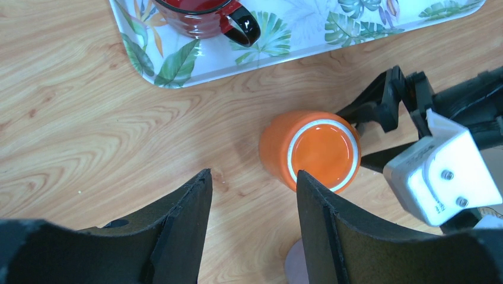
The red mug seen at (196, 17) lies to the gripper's left.
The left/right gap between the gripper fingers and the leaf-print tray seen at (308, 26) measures 62 mm right.
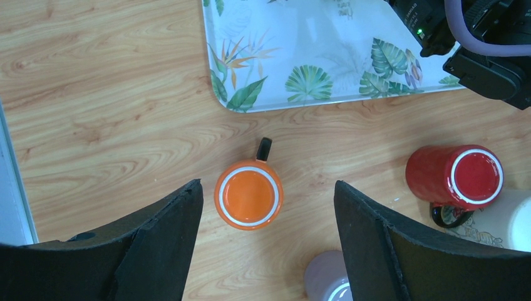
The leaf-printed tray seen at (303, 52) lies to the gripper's right.
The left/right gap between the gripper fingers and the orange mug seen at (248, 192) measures 25 mm left.
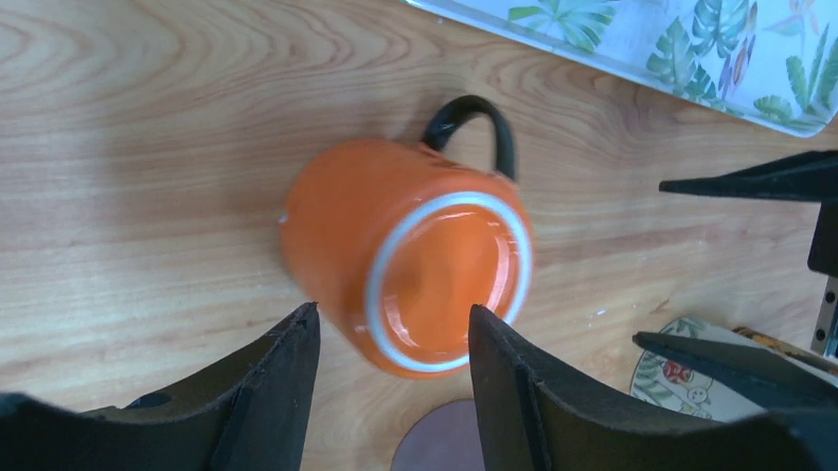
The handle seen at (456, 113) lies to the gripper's right.
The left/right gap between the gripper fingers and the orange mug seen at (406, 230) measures 4 mm right.
